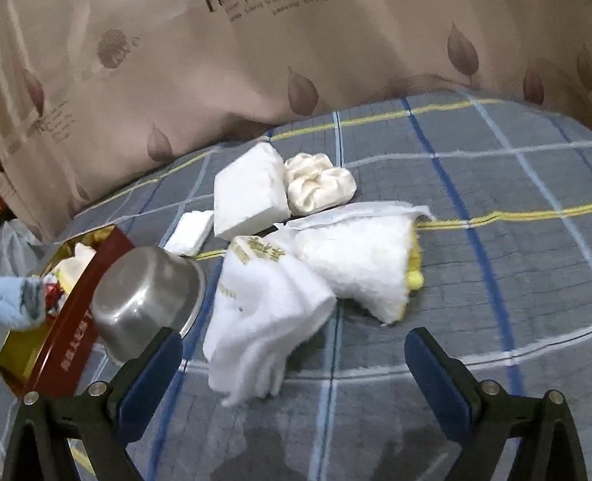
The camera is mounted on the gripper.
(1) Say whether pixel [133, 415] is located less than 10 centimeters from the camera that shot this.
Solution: Yes.
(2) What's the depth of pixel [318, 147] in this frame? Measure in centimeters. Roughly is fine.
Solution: 33 centimeters.
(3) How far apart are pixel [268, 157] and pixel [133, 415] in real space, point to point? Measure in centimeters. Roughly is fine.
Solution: 20 centimeters.
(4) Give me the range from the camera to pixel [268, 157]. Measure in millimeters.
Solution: 221 millimeters.
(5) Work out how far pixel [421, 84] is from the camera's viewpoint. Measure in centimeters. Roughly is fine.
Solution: 34 centimeters.
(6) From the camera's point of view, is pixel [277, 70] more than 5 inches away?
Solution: Yes.
